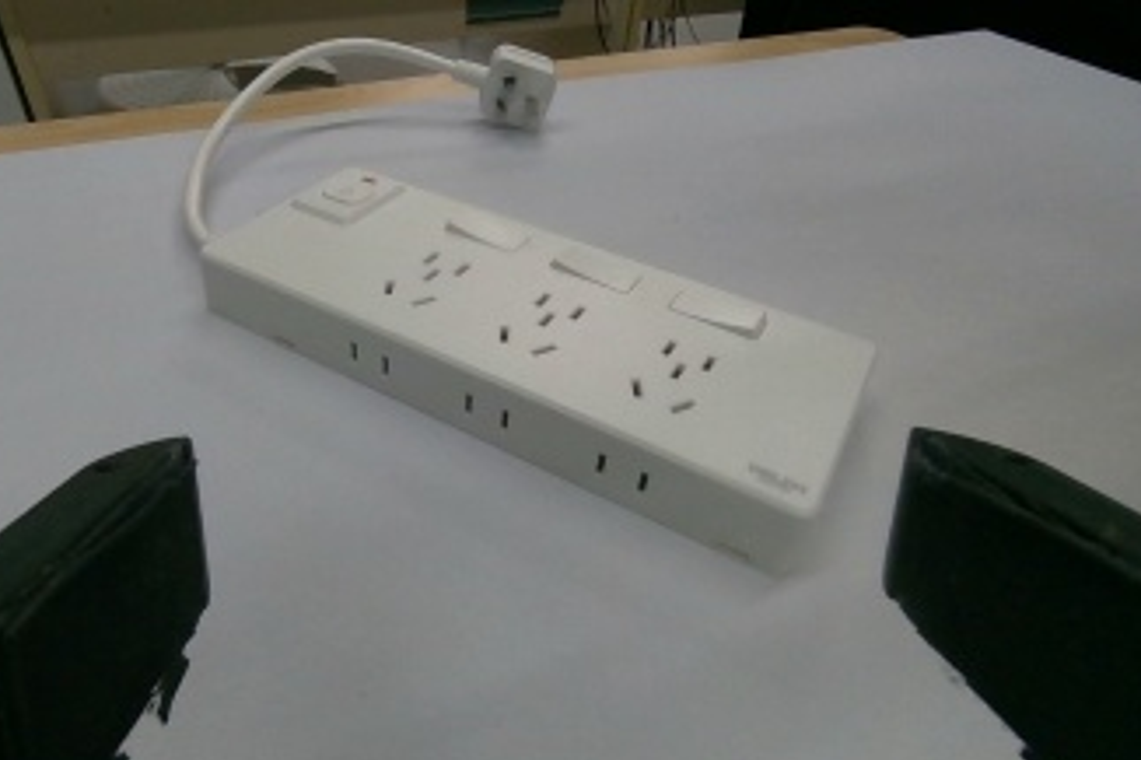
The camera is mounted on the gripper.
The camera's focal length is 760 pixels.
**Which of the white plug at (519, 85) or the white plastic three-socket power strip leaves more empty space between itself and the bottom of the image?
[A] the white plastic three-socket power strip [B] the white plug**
B

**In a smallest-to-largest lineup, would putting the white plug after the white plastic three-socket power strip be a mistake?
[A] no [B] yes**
B

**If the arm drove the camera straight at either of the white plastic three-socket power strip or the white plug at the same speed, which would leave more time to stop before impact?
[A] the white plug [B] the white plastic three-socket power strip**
A

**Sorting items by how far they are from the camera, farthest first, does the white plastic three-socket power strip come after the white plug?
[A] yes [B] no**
A

